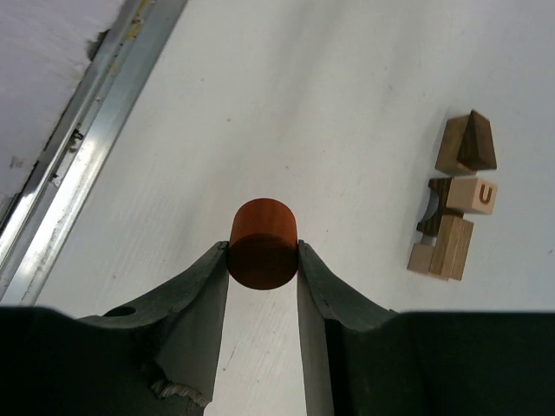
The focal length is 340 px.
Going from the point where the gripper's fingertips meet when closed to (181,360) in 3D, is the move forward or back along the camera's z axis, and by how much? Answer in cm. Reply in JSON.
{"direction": "back", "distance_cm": 7.4}

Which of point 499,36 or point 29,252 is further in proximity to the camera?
point 499,36

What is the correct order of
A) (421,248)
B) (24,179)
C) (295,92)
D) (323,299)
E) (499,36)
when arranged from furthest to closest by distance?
(499,36), (421,248), (295,92), (24,179), (323,299)

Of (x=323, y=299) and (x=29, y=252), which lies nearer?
(x=323, y=299)

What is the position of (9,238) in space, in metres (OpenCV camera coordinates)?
(-0.188, 0.018, 0.235)

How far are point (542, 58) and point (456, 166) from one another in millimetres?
237

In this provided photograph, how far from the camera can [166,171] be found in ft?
0.886

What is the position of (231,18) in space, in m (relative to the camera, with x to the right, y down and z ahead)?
(-0.039, -0.165, 0.286)

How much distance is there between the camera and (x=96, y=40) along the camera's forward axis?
24.8 centimetres

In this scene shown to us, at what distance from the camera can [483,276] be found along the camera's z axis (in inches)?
16.07

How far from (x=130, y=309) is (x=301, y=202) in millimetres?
248

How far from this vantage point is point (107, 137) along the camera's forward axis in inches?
10.17

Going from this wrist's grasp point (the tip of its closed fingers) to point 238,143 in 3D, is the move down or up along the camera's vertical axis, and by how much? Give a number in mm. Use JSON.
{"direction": "up", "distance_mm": 76}

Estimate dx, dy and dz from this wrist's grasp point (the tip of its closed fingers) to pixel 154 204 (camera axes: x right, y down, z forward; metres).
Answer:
(-0.091, -0.023, 0.118)

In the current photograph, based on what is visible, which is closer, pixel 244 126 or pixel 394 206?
pixel 244 126

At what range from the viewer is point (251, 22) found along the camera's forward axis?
29.3 cm

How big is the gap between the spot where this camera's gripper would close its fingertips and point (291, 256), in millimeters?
19

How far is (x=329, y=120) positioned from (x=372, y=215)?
0.340ft

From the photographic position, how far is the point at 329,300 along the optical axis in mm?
84

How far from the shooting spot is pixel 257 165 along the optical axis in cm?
29.8

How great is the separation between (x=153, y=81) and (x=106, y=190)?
9.3 centimetres

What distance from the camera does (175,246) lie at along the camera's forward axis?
27.4 centimetres

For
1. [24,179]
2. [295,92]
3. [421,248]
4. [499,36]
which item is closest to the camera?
[24,179]

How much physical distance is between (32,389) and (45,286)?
25.2 cm

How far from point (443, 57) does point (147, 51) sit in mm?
310

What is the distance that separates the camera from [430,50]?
0.367 metres

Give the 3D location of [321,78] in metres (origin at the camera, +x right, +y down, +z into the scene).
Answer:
(0.041, -0.127, 0.319)
